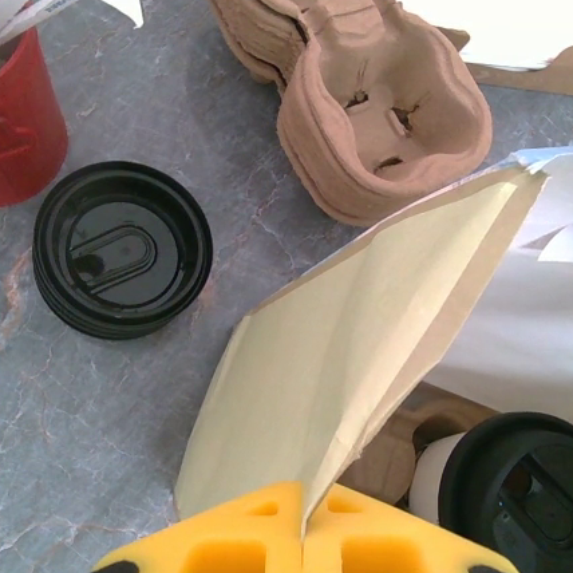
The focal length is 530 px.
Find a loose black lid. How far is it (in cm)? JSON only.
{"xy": [123, 249], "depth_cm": 28.7}
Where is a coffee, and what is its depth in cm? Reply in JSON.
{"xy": [529, 512], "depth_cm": 22.8}
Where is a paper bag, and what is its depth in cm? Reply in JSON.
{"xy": [368, 336], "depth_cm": 9.5}
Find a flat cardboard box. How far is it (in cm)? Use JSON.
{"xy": [542, 43], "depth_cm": 40.8}
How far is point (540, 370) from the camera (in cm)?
23.7
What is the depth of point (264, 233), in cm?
35.6
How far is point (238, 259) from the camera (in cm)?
34.8
